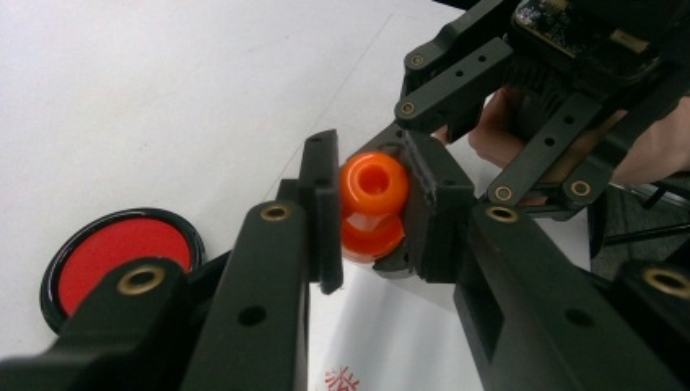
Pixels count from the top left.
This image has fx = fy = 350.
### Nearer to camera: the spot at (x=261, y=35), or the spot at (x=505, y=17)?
The spot at (x=505, y=17).

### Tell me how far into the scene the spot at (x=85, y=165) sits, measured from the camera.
20.8 centimetres.

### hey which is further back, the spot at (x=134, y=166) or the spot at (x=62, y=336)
The spot at (x=134, y=166).

